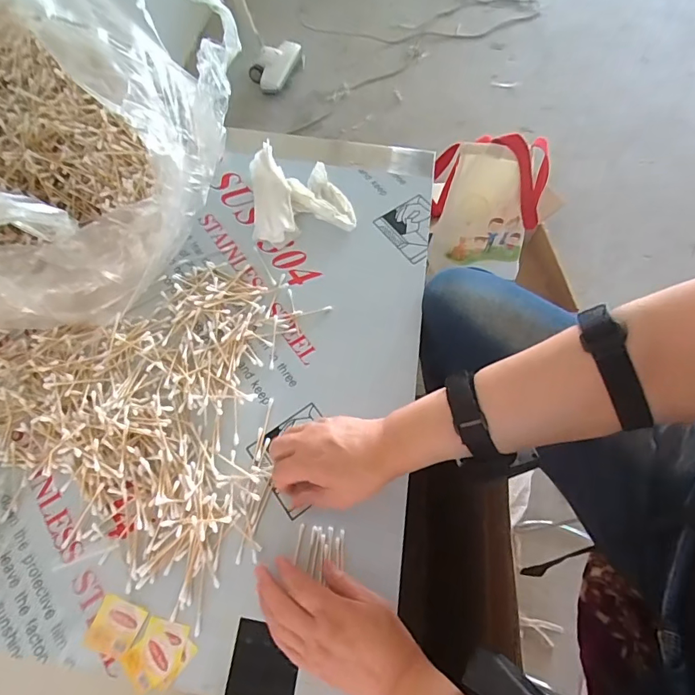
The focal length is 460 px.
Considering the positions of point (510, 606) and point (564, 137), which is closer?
point (510, 606)

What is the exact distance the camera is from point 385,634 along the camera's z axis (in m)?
0.368

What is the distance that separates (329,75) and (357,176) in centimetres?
102.4

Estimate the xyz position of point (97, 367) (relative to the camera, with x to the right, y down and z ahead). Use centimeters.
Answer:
(-28.6, 2.3, 51.2)

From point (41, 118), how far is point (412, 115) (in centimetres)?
112.1

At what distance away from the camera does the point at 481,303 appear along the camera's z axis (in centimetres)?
52.6

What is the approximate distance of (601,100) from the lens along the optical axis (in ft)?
4.731

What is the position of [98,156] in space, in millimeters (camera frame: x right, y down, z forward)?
(-299, -228, 547)

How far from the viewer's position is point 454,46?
1.563m

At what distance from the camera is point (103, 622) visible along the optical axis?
409 mm

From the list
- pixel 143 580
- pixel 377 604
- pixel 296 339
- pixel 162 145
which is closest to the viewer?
pixel 377 604

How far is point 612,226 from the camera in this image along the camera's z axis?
1.230 metres

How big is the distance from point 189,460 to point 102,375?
147 mm

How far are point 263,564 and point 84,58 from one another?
0.604 meters

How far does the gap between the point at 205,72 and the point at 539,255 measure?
0.853 meters

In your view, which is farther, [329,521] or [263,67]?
[263,67]

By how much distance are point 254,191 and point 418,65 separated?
1126 millimetres

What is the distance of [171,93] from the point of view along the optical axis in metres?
0.570

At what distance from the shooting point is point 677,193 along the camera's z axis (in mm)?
1296

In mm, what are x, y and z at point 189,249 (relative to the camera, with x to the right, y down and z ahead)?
(-214, -133, 616)

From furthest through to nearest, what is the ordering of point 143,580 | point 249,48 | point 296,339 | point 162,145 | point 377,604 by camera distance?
1. point 249,48
2. point 296,339
3. point 162,145
4. point 143,580
5. point 377,604

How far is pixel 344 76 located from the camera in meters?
1.495

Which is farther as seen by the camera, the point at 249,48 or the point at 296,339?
the point at 249,48
